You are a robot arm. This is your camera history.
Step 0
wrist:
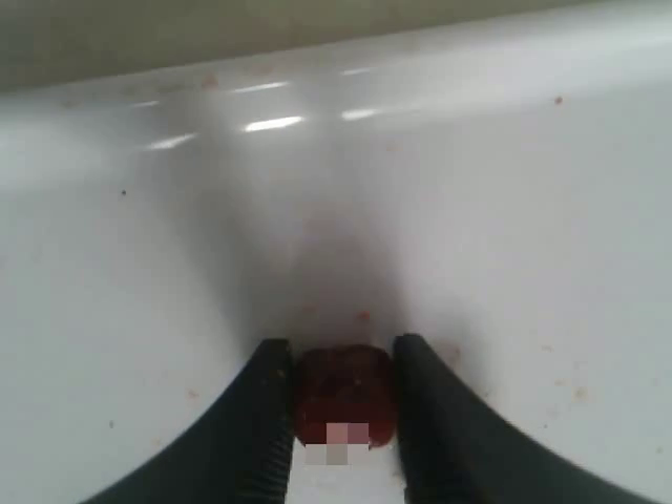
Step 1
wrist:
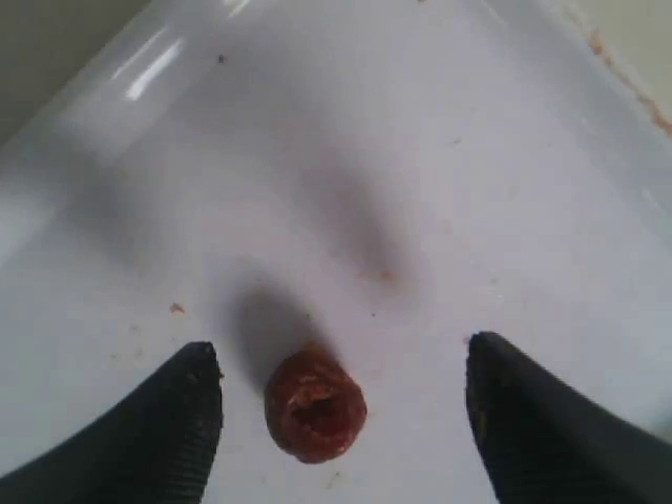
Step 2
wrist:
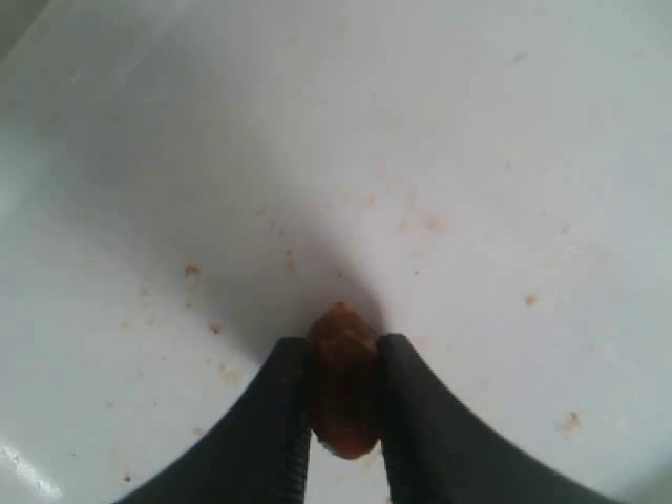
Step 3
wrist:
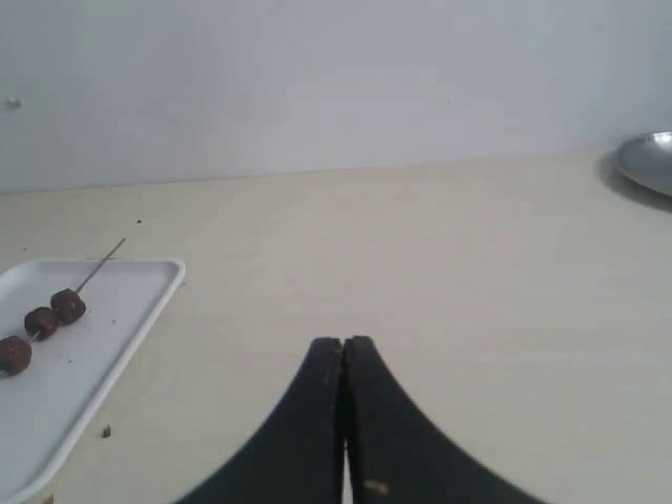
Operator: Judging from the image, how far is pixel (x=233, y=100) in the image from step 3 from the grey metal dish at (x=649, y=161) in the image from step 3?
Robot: 50.3 centimetres
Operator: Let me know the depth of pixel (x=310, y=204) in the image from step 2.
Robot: 12.1 centimetres
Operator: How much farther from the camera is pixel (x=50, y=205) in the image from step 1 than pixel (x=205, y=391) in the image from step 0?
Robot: 2.1 centimetres
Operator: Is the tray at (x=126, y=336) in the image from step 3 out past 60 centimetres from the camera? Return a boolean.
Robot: False
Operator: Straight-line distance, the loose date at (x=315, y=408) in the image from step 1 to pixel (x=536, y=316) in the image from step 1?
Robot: 6.5 centimetres
